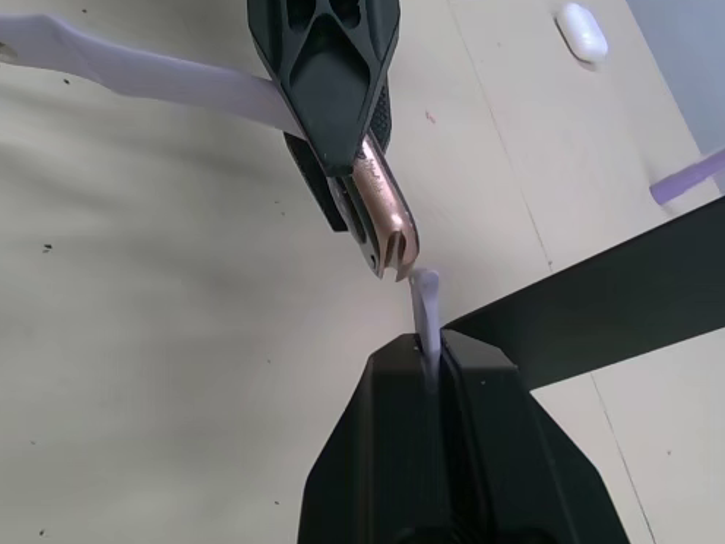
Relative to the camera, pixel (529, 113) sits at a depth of 40.8 centimetres.
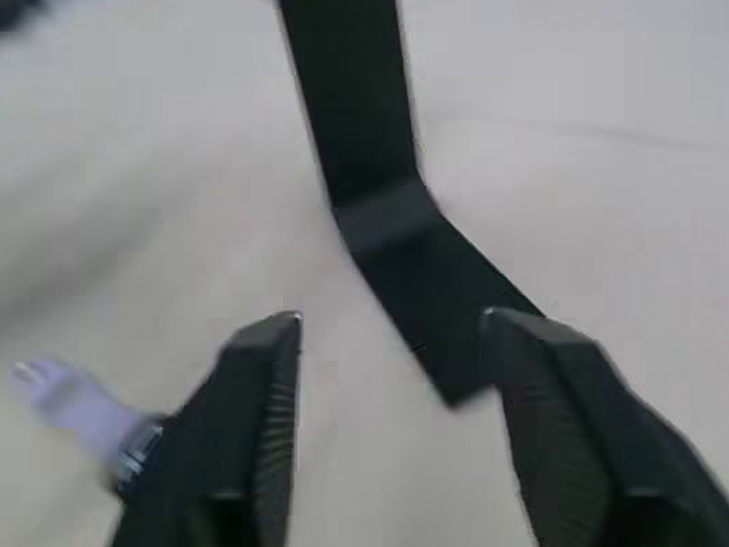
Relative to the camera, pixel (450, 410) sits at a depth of 18.6 centimetres.
